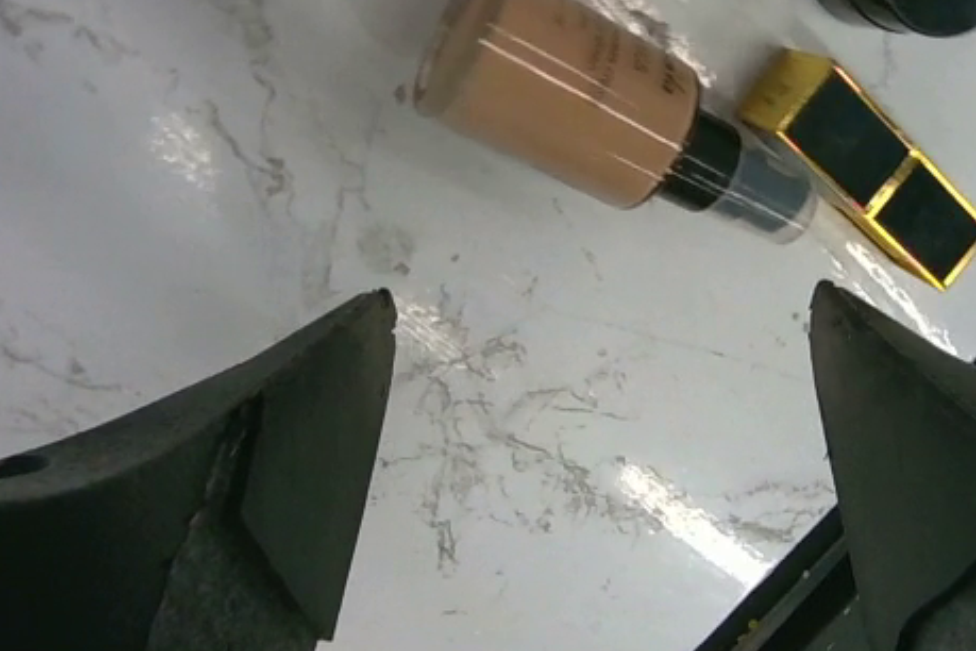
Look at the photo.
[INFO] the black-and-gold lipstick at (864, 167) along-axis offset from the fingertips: 0.059 meters
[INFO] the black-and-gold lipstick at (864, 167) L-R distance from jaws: 0.065 meters to the right
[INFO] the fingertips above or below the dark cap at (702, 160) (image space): below
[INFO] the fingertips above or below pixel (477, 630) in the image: above
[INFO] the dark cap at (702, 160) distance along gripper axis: 0.043 meters
